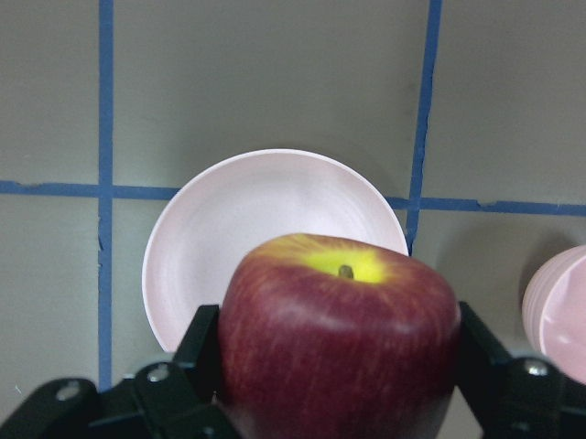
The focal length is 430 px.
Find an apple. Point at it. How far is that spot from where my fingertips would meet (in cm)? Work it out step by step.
Where the fingertips would meet: at (331, 321), depth ≈ 15.9 cm
Apple: at (339, 328), depth ≈ 10.4 cm
Forward = object depth - fingertip depth = 10.4 - 15.9 = -5.5 cm
Right of the fingertips ≈ -0.2 cm
Down from the fingertips ≈ -1.2 cm
Total distance = √(forward² + right² + down²) = √((-5.5)² + (-0.2)² + (-1.2)²) = 5.6 cm
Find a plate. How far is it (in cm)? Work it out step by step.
Location: (255, 197)
Opposite edges: (142, 278), (371, 184)
Span in pixels = √((371 - 142)² + (278 - 184)²) = 248 px
Physical span ≈ 17.7 cm
Depth = focal length · physical span / span in pixels = 430 · 17.7 / 248 = 30.7 cm
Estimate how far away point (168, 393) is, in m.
0.096
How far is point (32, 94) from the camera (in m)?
0.304
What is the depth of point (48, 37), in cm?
29.9
